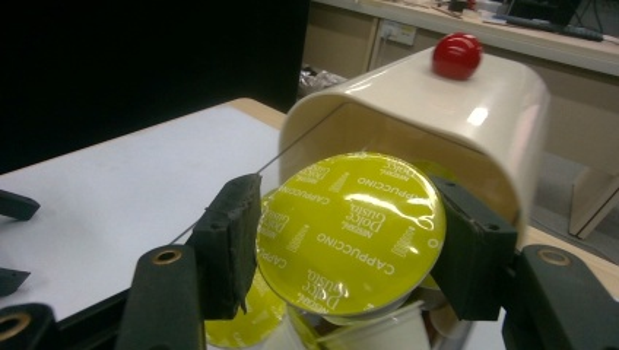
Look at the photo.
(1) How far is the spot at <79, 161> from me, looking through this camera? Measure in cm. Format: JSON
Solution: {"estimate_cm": 41.5}
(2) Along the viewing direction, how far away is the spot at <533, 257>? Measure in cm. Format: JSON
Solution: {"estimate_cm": 6.3}
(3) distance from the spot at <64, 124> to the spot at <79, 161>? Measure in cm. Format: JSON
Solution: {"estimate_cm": 49.3}
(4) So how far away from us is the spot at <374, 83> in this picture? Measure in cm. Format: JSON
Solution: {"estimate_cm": 15.6}
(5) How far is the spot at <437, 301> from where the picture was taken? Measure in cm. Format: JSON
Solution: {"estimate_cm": 15.3}
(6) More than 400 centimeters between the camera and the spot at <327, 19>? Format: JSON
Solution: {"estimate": false}
